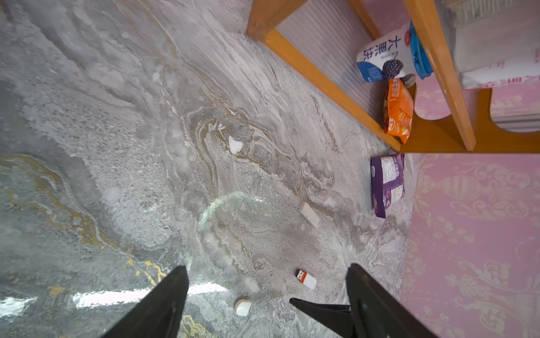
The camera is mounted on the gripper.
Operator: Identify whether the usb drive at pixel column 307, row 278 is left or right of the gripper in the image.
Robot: Right!
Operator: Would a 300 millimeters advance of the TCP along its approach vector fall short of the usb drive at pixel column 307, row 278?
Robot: no
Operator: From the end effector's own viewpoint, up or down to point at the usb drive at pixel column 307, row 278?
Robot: It's down.
